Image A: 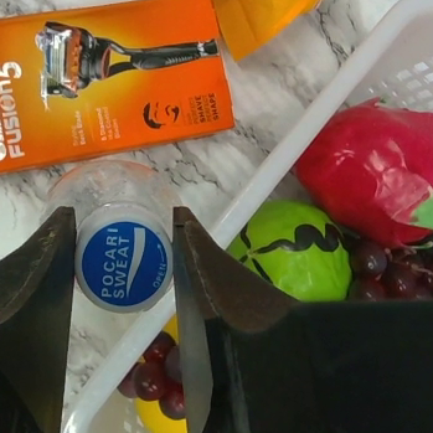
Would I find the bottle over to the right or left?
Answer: Left
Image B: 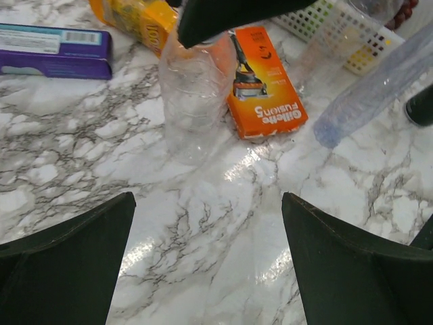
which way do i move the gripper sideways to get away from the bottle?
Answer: Left
